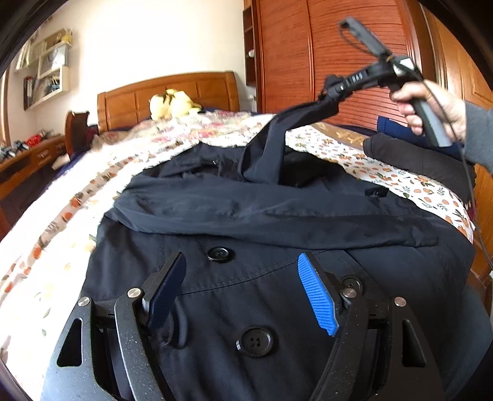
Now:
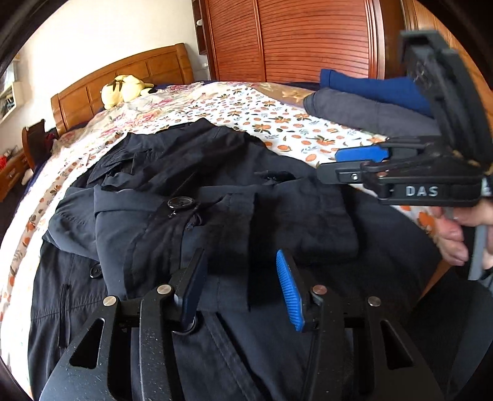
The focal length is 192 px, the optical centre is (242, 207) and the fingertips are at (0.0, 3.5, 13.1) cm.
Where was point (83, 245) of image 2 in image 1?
[176, 229]
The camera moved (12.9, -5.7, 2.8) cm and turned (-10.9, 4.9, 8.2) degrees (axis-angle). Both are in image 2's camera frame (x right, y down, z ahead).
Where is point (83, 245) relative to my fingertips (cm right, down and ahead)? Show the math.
In image 1: (176, 229)
Lens distortion: too large to triangulate
Estimated depth ~ 19.0 cm
Right of the camera ~ -21.7 cm
Down from the camera ~ 5.2 cm
Offset = (right, down, depth) - fingertips = (-21.7, 5.2, 19.0) - (0.0, 3.5, 13.1) = (-21.7, 1.7, 5.9) cm
Between the fingers? no
